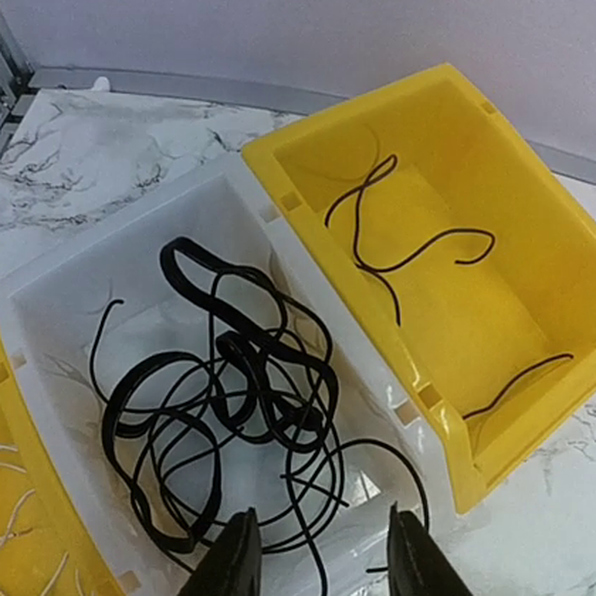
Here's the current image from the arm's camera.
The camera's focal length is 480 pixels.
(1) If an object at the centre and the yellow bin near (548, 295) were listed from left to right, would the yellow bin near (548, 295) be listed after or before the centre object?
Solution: After.
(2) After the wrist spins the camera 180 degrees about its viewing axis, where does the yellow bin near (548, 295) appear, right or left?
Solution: Left.
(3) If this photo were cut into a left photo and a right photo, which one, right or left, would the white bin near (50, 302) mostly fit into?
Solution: Left.
